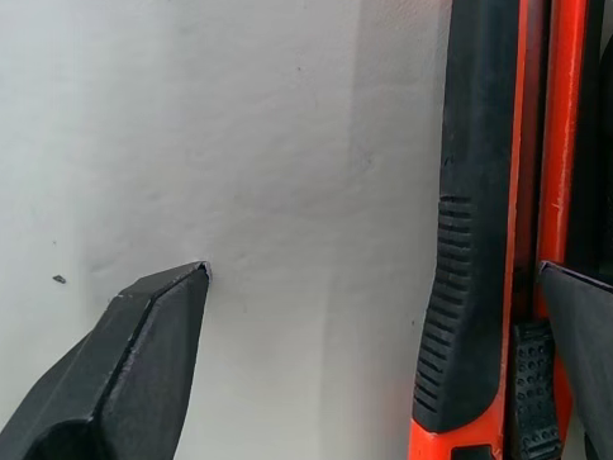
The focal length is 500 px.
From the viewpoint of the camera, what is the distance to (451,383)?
96 millimetres

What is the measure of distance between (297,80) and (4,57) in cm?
5.4

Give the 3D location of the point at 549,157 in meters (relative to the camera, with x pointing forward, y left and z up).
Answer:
(0.099, -0.049, 0.015)

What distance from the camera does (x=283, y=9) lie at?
0.099 metres

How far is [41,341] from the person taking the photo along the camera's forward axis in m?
0.105

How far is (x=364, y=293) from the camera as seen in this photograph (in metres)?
0.111

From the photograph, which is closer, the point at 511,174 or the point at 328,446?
the point at 511,174

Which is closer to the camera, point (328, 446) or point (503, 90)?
point (503, 90)

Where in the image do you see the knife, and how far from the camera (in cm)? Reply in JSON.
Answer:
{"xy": [488, 265], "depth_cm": 9.3}

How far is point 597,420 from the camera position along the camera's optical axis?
3.02 inches

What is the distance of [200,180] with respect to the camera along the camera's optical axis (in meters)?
0.103

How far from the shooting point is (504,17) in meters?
0.085

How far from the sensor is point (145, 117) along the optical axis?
100mm

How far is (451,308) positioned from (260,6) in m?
0.070

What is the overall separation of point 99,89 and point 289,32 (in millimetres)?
38

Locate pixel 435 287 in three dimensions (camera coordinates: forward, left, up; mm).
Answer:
(100, -26, -12)

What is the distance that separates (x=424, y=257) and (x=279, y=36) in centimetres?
5.6
